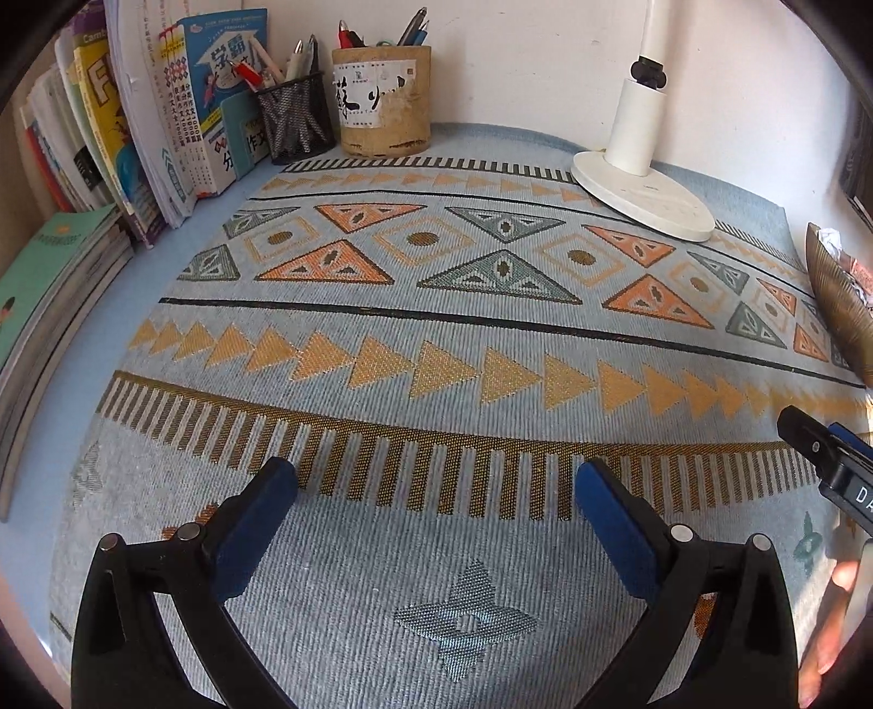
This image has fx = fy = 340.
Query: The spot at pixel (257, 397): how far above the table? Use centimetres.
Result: 0.0 cm
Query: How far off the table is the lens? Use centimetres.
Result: 11.6 cm
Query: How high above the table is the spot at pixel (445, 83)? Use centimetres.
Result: 6.9 cm
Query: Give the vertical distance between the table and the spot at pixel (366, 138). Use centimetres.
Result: 2.5 cm
